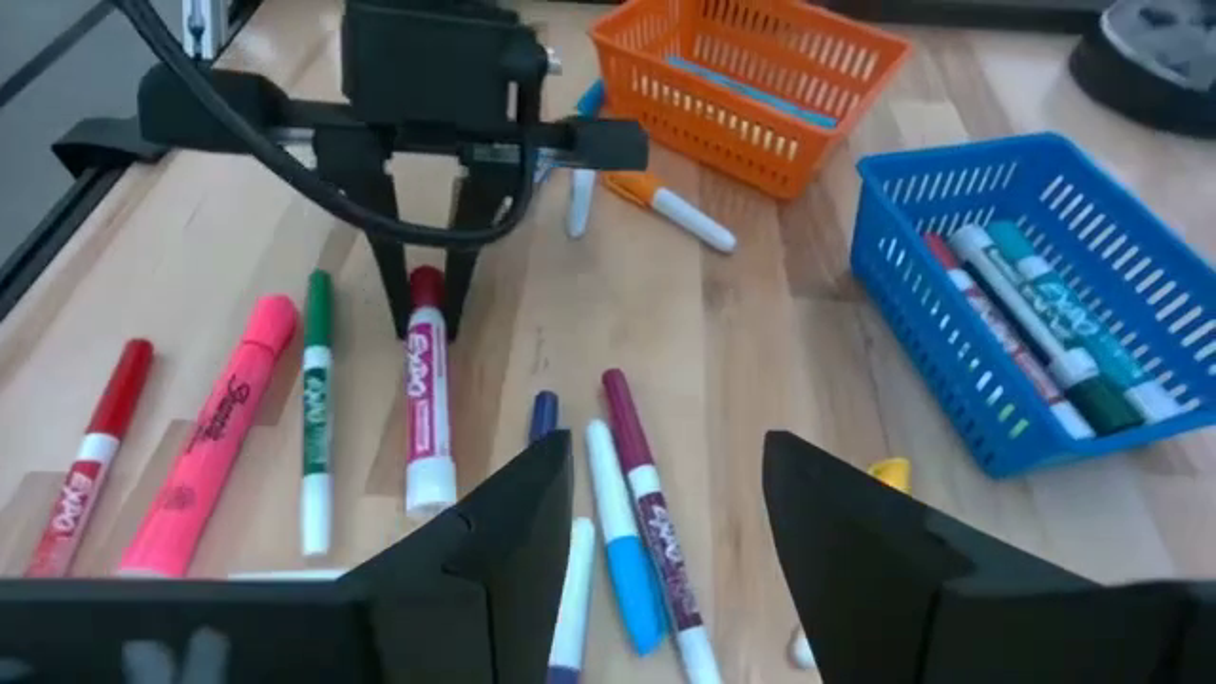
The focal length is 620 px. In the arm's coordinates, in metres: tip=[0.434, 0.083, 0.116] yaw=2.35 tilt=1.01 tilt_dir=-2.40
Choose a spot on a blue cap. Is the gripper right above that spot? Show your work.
Blue cap: pixel (631, 569)
Going straight down, the gripper lands at: (622, 621)
Error right in the picture: about 0.003 m
Error up in the picture: about 0.016 m
Picture right, in the arm's axes = (cos(yaw), sin(yaw)) = (cos(2.35), sin(2.35)) = (-0.703, 0.711)
Picture up, in the arm's axes = (-sin(yaw), cos(yaw)) = (-0.711, -0.703)
Move = error right * picture right + error up * picture up = 0.003 * (-0.703, 0.711) + 0.016 * (-0.711, -0.703) = (-0.013, -0.009) m
Goal = tip + move = (0.434, 0.083) + (-0.013, -0.009) = (0.421, 0.074) m
Length of the move = sqrt((-0.013)^2 + (-0.009)^2) = 0.016 m
Lined up (within 0.02 m)? 0.016 < 0.02, so yes
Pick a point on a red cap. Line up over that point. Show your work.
Red cap: pixel (116, 407)
Going straight down, the gripper lands at: (622, 621)
Error right in the picture: about -0.201 m
Error up in the picture: about 0.077 m
Picture right, in the arm's axes = (cos(yaw), sin(yaw)) = (cos(2.35), sin(2.35)) = (-0.703, 0.711)
Picture up, in the arm's axes = (-sin(yaw), cos(yaw)) = (-0.711, -0.703)
Move = error right * picture right + error up * picture up = -0.201 * (-0.703, 0.711) + 0.077 * (-0.711, -0.703) = (0.087, -0.197) m
Goal = tip + move = (0.434, 0.083) + (0.087, -0.197) = (0.521, -0.114) m
Length of the move = sqrt(0.087^2 + (-0.197)^2) = 0.215 m
Lined up before moving (within 0.02 m)? 0.215 >= 0.02, so no
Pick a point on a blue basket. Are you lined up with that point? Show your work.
Blue basket: pixel (1023, 179)
Going straight down, the gripper lands at: (622, 621)
Error right in the picture: about 0.201 m
Error up in the picture: about 0.201 m
Picture right, in the arm's axes = (cos(yaw), sin(yaw)) = (cos(2.35), sin(2.35)) = (-0.703, 0.711)
Picture up, in the arm's axes = (-sin(yaw), cos(yaw)) = (-0.711, -0.703)
Move = error right * picture right + error up * picture up = 0.201 * (-0.703, 0.711) + 0.201 * (-0.711, -0.703) = (-0.284, 0.002) m
Goal = tip + move = (0.434, 0.083) + (-0.284, 0.002) = (0.150, 0.085) m
Length of the move = sqrt((-0.284)^2 + 0.002^2) = 0.284 m
Lined up (within 0.02 m)? 0.284 >= 0.02, so no
